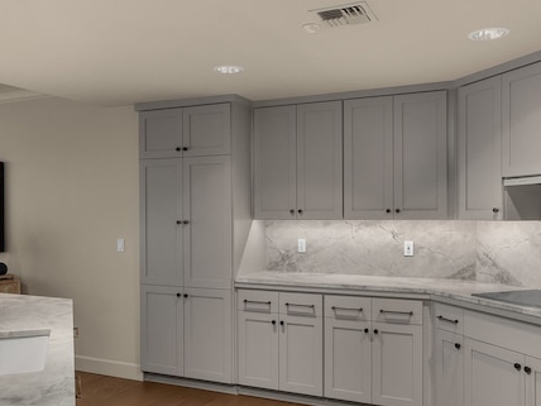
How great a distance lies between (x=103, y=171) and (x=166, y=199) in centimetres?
82

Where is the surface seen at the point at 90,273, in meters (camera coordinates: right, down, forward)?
(-1.70, 0.67, 4.81)

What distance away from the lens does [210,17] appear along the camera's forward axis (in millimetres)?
2444

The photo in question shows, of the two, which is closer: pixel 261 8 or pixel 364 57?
pixel 261 8

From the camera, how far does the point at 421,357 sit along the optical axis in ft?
11.3

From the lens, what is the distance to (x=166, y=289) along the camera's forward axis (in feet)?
14.2

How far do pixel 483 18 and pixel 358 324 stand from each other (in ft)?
7.10

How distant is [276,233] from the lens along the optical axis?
4.55 m

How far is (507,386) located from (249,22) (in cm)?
243

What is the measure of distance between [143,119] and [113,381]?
2319 mm

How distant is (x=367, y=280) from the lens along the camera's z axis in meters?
3.92

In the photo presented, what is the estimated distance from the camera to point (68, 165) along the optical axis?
4.90 metres

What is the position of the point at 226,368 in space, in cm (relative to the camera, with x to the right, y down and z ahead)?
(-35, 133, 405)

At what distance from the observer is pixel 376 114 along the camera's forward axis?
389cm

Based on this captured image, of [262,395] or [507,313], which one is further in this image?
[262,395]

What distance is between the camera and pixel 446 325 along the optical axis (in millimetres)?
3301

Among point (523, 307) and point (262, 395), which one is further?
point (262, 395)

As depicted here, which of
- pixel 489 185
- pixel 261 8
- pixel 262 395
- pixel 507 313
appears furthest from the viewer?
pixel 262 395

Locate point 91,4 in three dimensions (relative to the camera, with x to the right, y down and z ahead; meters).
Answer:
(-0.80, -0.88, 2.29)

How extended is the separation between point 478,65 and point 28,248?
4420 millimetres

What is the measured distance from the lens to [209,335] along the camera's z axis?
13.5 feet

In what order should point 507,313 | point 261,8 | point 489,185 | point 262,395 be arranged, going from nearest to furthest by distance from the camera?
point 261,8, point 507,313, point 489,185, point 262,395

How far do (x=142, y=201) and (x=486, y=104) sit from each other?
9.33ft
